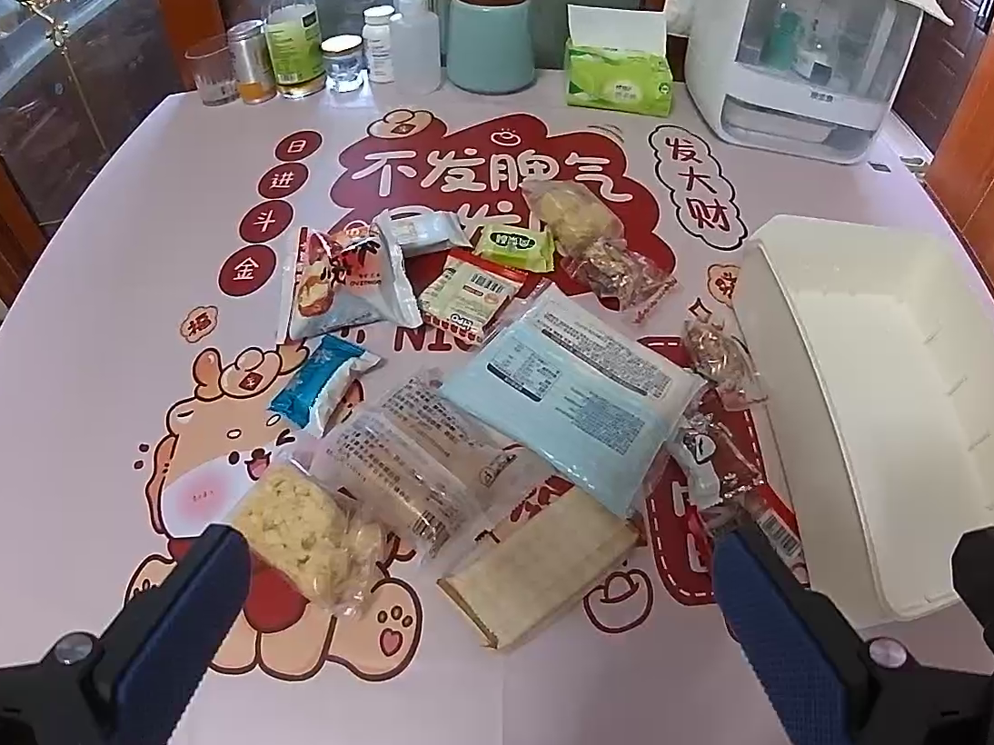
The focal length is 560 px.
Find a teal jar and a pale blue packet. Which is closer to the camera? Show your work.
Teal jar: pixel (489, 35), depth ≈ 56.9 cm
Pale blue packet: pixel (569, 394), depth ≈ 36.6 cm
Compare the depths: 36.6 < 56.9
Answer: pale blue packet
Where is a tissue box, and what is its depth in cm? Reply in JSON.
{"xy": [619, 72], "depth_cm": 57.6}
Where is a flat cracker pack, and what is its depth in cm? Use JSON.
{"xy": [542, 567], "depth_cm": 31.5}
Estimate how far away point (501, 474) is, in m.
0.332
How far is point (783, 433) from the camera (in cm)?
35.6
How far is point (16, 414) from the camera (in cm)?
38.4
